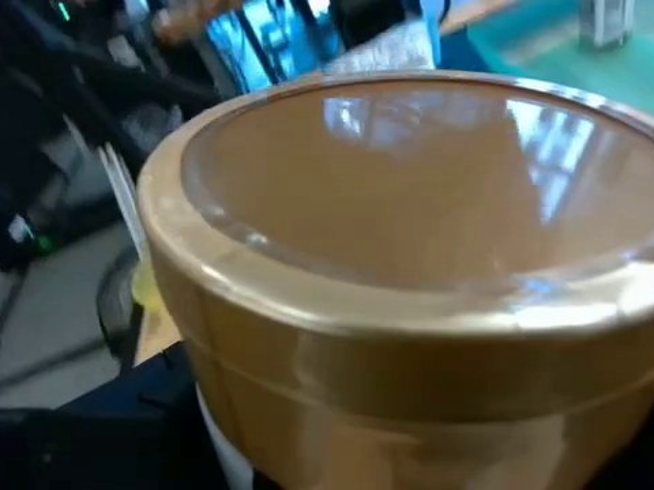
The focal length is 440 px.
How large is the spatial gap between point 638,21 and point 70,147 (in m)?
3.768

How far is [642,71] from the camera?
1.420ft

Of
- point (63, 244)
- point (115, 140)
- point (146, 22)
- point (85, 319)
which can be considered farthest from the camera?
point (85, 319)

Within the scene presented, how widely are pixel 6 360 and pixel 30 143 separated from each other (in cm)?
164.6

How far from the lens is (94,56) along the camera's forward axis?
0.508 metres

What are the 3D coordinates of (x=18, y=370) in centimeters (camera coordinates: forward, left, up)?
(201.5, 135.2, -55.4)

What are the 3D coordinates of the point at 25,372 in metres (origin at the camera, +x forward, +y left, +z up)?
(1.983, 1.303, -0.551)

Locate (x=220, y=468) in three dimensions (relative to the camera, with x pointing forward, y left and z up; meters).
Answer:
(0.068, 0.016, -0.034)

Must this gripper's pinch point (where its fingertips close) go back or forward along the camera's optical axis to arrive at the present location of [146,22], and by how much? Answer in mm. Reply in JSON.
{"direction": "forward", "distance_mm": 1409}

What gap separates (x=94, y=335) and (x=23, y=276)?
3.194 feet

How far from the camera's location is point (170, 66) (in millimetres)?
1615

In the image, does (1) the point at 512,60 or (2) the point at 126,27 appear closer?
(1) the point at 512,60

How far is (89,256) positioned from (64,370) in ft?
2.442

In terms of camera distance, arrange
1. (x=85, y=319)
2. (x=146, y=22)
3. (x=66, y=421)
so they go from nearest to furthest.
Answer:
(x=66, y=421) < (x=146, y=22) < (x=85, y=319)

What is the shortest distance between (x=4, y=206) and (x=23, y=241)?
0.189 feet

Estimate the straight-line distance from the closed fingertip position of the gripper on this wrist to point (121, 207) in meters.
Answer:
0.549

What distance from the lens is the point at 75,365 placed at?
1.870m

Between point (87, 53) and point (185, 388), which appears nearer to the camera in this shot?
point (185, 388)

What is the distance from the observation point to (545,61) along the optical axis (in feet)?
1.666

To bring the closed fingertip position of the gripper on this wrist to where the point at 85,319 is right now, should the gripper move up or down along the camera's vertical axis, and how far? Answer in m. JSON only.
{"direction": "down", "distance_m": 0.318}

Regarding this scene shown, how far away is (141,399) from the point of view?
0.061 metres

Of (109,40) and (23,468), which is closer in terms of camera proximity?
(23,468)

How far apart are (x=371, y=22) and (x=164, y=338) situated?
41.7 centimetres

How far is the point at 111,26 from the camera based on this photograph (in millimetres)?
1567

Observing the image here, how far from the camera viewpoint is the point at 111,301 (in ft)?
3.958

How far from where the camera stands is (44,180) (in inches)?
120.92

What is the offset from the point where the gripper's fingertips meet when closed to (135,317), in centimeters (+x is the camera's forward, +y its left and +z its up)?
(40.0, 23.0, -6.4)
